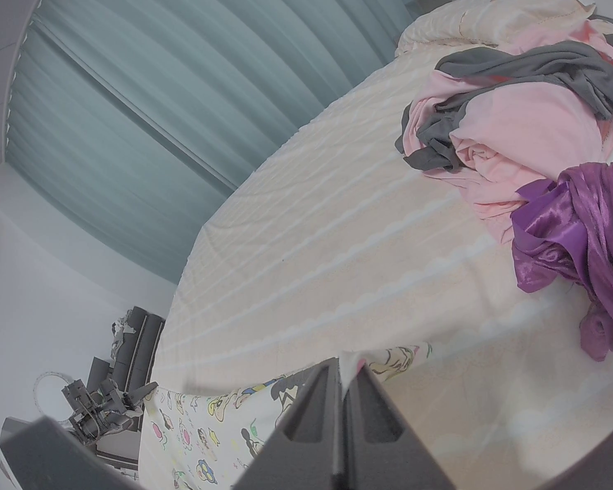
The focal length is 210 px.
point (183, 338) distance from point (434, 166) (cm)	78.2
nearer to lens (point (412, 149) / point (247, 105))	point (412, 149)
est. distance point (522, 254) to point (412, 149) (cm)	21.2
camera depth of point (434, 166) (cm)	21.9
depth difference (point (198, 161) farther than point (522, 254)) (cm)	122.2
